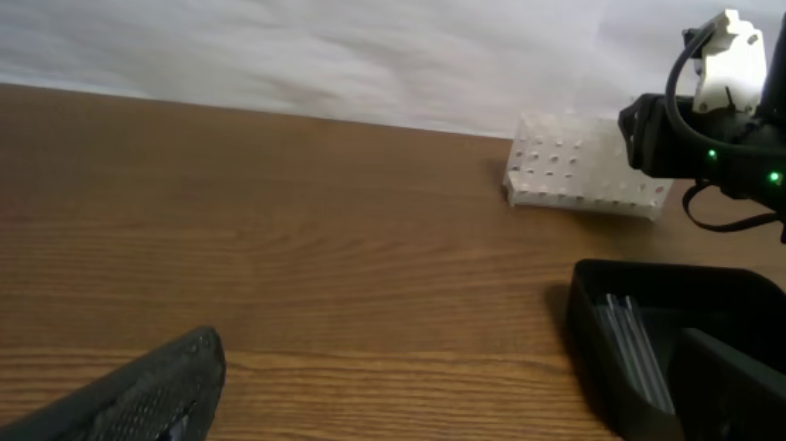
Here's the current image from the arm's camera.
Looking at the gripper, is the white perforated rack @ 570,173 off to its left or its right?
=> right
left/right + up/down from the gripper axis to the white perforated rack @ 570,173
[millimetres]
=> 113 millimetres to the right, 133 millimetres down
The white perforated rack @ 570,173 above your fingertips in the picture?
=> yes
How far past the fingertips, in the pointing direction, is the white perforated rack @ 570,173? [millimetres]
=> 387 millimetres
